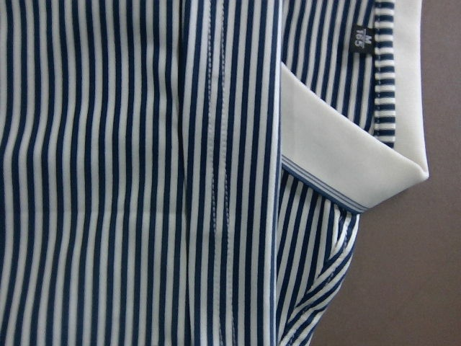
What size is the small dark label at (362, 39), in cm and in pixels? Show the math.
Physical size ≈ 1.3 cm
Opposite edges: (361, 53), (363, 27)
Apparent size = √((363 − 361)² + (53 − 27)²) = 26 px
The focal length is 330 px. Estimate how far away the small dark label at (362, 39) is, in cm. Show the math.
Distance from the camera = focal length × physical size / apparent size = 330 × 1.3 / 26 = 16.5 cm
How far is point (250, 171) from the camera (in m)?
0.158
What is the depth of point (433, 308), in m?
0.188
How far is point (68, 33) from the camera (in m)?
0.155
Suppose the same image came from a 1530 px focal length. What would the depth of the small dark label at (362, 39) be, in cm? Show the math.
Distance from the camera = focal length × physical size / apparent size = 1530 × 1.3 / 26 = 76.5 cm
